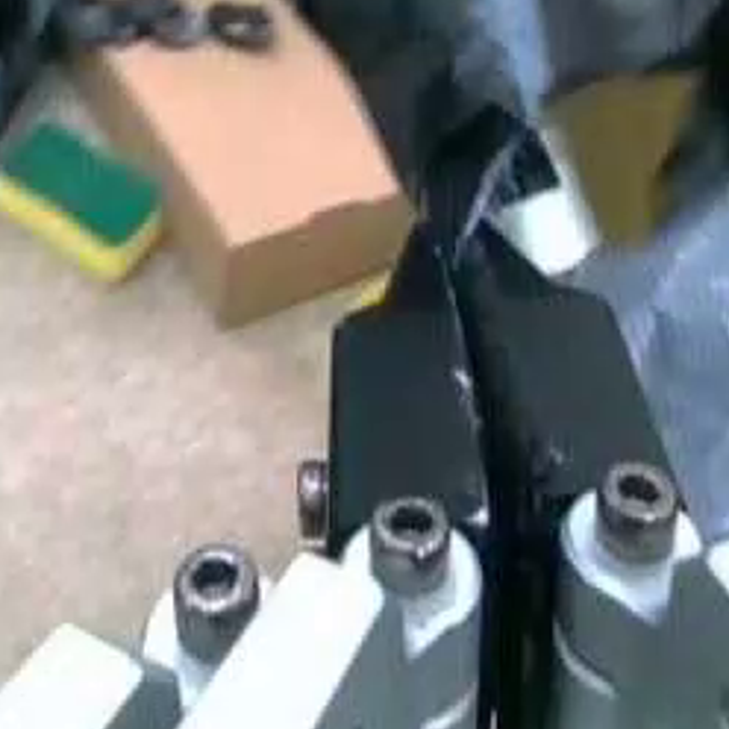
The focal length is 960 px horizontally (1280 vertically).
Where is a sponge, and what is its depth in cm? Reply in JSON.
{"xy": [77, 198], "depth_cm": 67.2}
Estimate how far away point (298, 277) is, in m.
0.696
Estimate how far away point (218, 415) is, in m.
0.623
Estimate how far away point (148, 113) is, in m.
0.703
